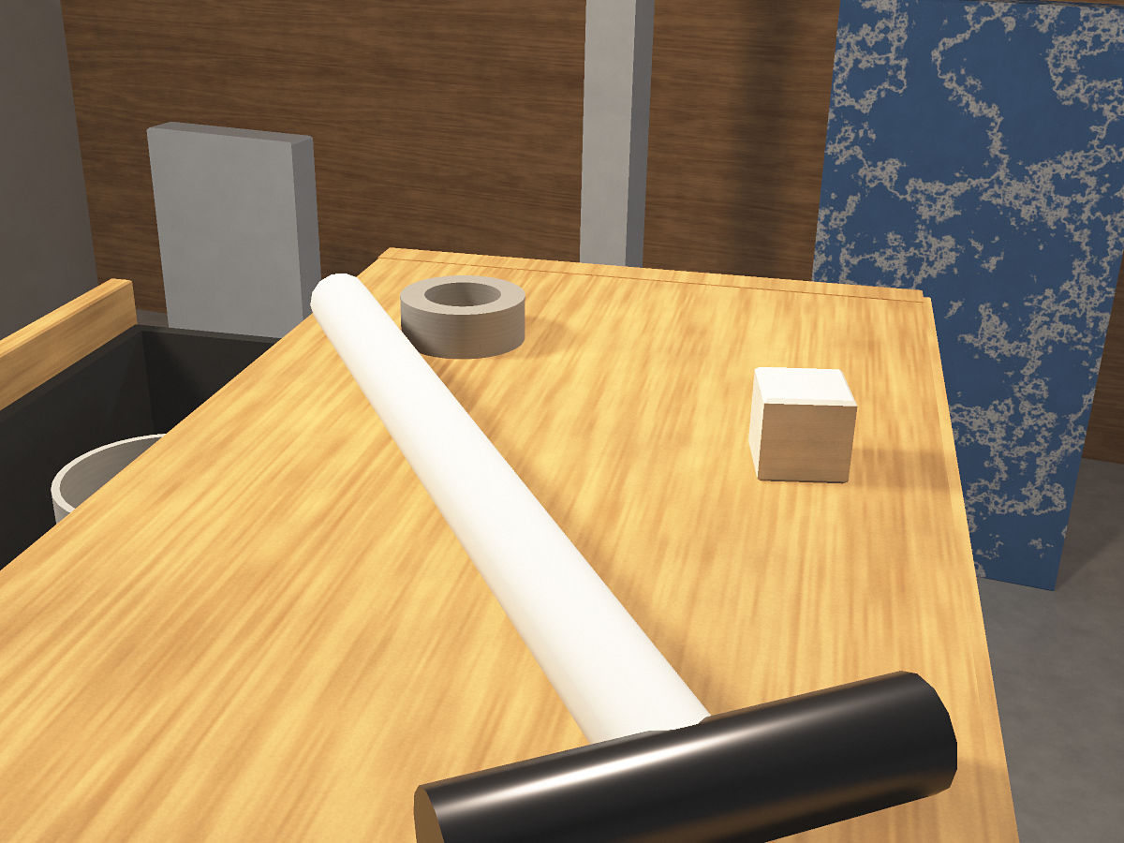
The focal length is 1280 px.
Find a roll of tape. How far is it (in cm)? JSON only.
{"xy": [463, 323], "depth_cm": 50.9}
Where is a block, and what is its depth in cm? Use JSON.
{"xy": [802, 425], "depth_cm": 41.0}
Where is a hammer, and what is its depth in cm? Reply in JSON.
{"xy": [617, 669], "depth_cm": 27.8}
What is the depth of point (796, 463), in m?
0.415
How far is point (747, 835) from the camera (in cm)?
25.2
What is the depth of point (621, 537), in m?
0.383
